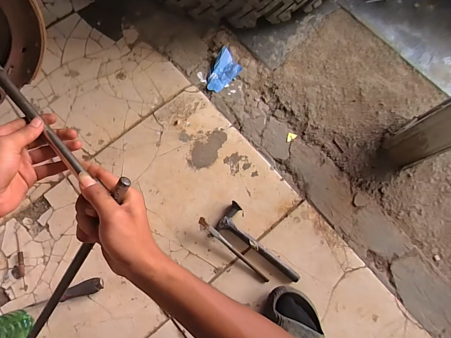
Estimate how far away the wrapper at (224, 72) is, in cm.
74.8
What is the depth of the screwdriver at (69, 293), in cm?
59.7
